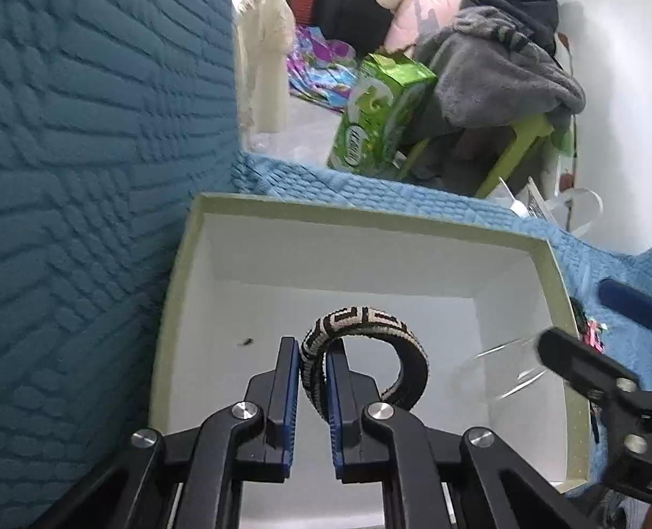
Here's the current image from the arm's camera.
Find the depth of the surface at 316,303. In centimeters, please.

26

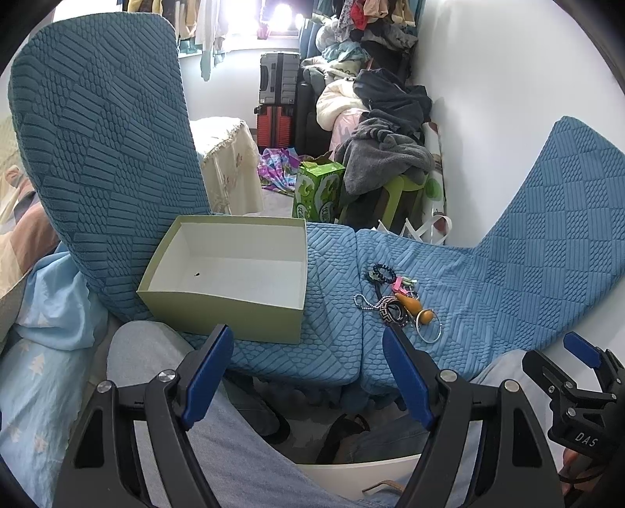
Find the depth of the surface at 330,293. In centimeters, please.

44

